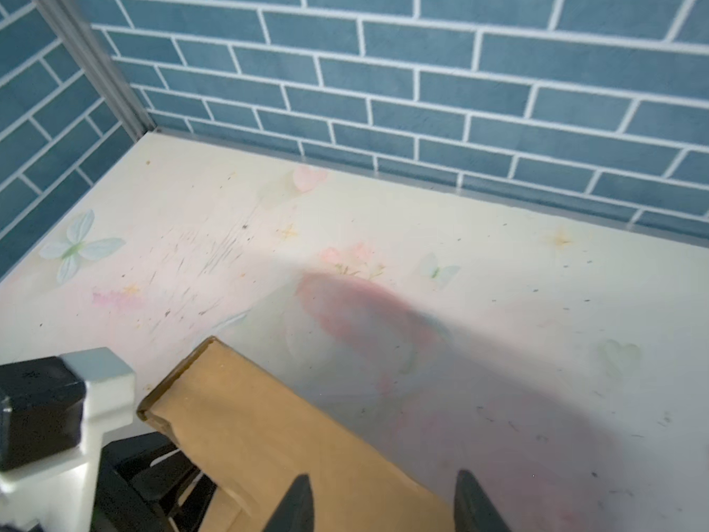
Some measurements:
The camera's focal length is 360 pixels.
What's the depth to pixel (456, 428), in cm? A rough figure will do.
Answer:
Looking through the camera, pixel (456, 428) is about 31 cm away.
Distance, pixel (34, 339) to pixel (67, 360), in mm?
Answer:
Between pixel (34, 339) and pixel (67, 360), the distance is 366 mm.
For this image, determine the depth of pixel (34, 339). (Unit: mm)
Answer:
Measured from the camera, pixel (34, 339) is 437 mm away.
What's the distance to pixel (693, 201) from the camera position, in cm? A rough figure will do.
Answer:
The distance from the camera to pixel (693, 201) is 37 cm.
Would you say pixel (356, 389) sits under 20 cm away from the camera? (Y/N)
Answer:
N
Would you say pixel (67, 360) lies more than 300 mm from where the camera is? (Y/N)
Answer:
N
